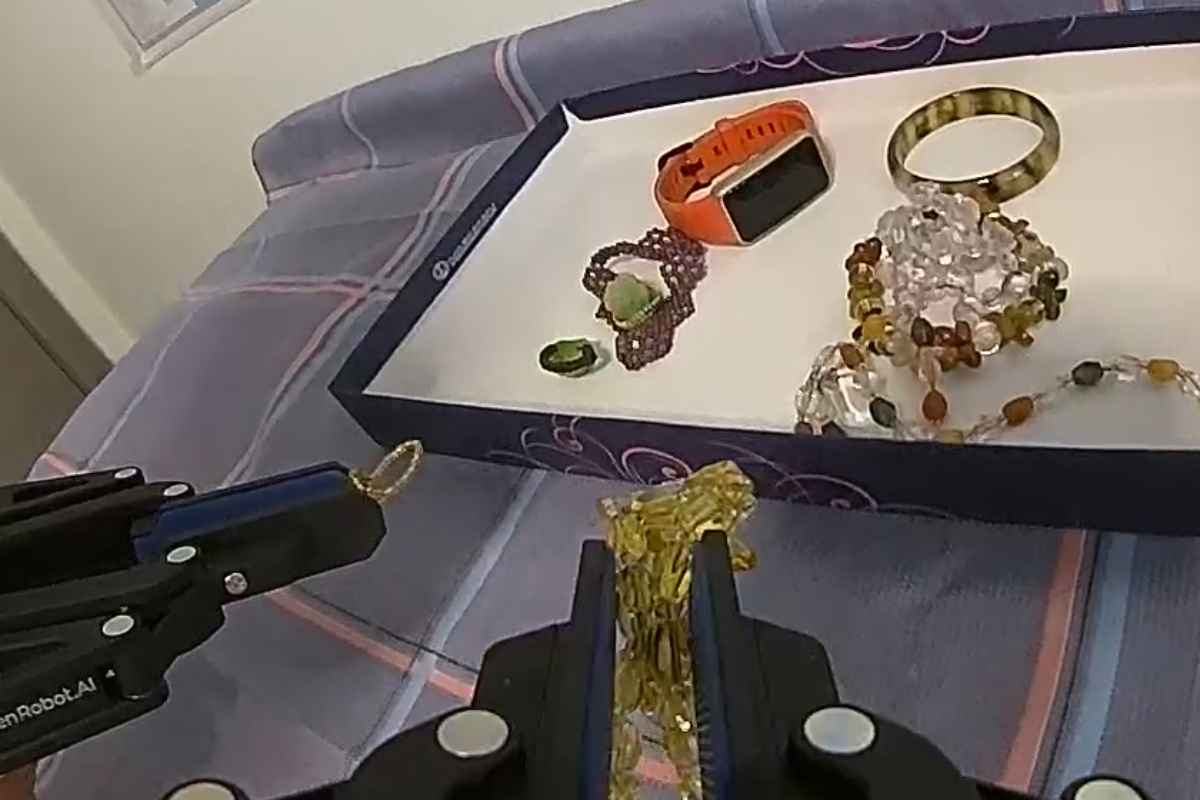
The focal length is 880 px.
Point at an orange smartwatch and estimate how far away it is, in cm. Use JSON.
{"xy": [765, 163], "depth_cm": 29.3}
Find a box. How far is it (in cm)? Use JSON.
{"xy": [1153, 203], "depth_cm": 23.0}
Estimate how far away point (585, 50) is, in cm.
45.7
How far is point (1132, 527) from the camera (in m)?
0.168
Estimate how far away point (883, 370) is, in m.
0.227
